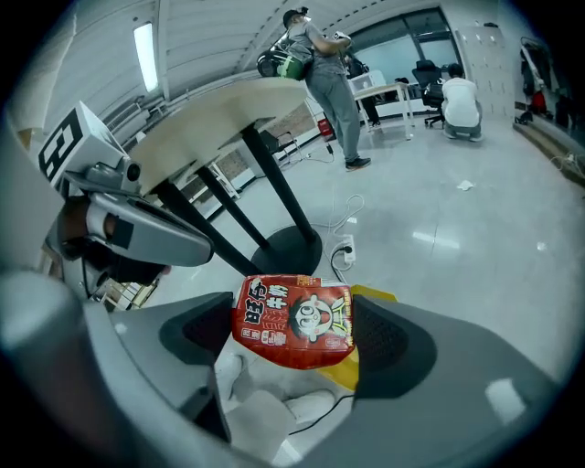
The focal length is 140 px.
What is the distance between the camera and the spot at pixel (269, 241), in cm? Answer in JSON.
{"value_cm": 113}

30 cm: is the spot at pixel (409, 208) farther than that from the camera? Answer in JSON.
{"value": true}

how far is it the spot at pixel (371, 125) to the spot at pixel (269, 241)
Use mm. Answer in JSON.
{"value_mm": 3517}

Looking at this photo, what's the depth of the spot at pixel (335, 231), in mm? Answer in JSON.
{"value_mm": 886}

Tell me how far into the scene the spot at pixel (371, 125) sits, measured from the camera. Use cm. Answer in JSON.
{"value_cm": 251}

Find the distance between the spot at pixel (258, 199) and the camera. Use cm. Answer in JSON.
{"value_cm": 213}

